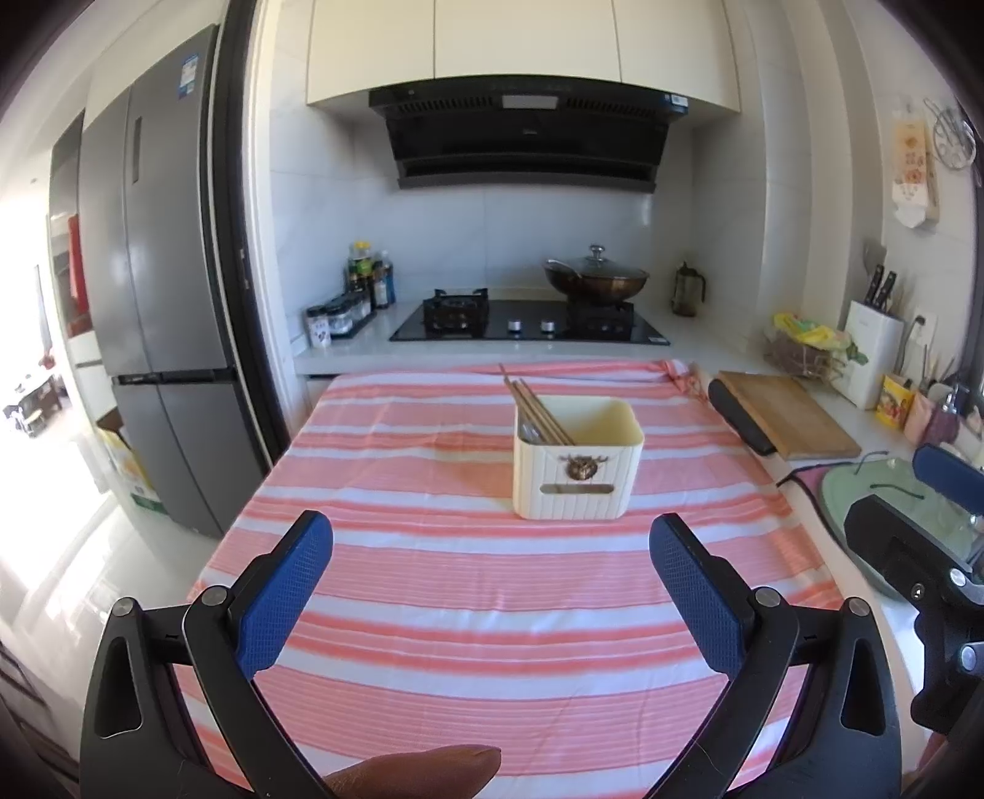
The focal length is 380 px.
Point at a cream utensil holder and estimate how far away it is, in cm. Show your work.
Location: (585, 481)
Endpoints: (513, 456), (639, 459)
Size in the image = √((639 − 513)² + (459 − 456)²) = 126 px
Actual size ≈ 15.6 cm
Depth = focal length × actual size / size in the image = 380 × 15.6 / 126 = 47.0 cm
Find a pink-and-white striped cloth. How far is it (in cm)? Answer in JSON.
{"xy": [452, 619], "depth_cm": 36.3}
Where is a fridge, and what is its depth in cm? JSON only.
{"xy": [165, 337], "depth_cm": 83.5}
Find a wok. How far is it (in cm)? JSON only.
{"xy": [599, 281], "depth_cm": 95.0}
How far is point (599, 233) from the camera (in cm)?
124.3
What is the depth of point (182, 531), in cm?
129.5
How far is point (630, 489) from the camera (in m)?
0.47
